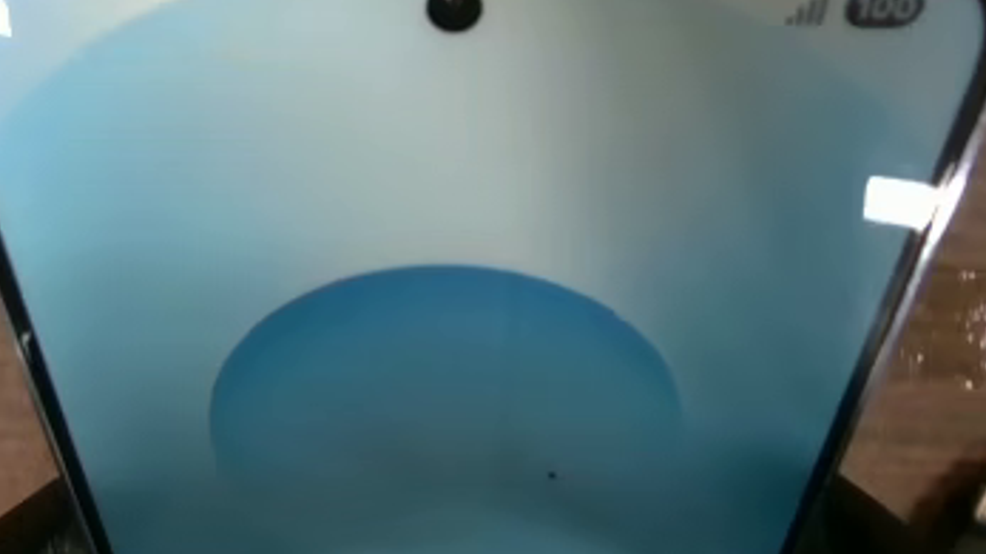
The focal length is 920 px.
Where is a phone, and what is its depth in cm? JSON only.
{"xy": [461, 169], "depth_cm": 6.5}
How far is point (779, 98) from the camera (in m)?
0.06
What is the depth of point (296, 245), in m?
0.07
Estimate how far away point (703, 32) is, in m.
0.06
